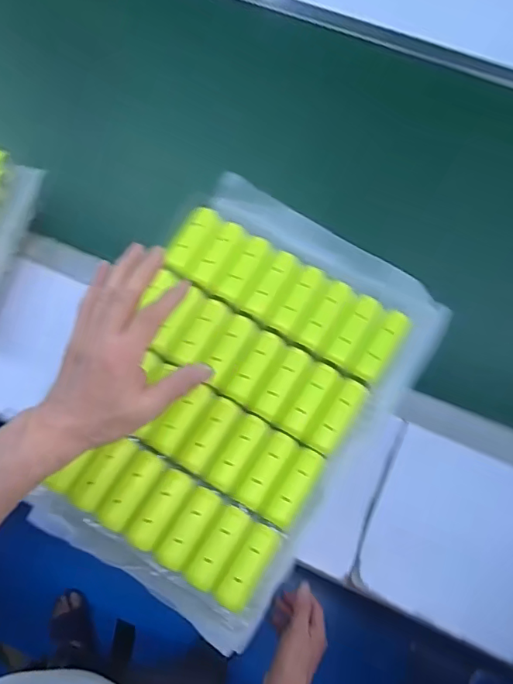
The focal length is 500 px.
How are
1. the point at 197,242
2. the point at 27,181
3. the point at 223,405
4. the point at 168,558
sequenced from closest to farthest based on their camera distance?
1. the point at 168,558
2. the point at 223,405
3. the point at 197,242
4. the point at 27,181

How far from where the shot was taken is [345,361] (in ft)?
1.616

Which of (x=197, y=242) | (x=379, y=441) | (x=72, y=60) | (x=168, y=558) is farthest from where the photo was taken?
(x=72, y=60)

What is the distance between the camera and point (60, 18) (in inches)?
62.14

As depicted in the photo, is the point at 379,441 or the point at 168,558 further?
the point at 379,441

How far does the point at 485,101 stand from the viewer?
0.901m

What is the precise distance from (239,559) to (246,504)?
5.0 centimetres

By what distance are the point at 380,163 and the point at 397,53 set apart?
180 millimetres

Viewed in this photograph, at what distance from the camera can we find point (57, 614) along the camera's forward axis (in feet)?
4.307

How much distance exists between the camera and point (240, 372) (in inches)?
19.20

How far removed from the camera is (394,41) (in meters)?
0.997

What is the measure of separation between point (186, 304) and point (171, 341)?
43 millimetres

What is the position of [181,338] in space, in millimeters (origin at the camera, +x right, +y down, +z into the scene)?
(-75, -1, 500)

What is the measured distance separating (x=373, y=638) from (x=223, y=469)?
121.1cm

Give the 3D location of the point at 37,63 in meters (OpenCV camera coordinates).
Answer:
(-0.690, -0.858, 1.668)

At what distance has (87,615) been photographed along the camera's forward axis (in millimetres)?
1306

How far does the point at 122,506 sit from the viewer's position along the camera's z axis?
1.436 ft

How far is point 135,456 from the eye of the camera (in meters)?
0.452

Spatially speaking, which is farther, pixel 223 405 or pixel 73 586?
pixel 73 586

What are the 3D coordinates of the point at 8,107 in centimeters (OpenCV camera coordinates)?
(-81.5, -75.7, 172.1)

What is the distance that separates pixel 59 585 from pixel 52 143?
1.441 m

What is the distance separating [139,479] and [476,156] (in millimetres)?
788
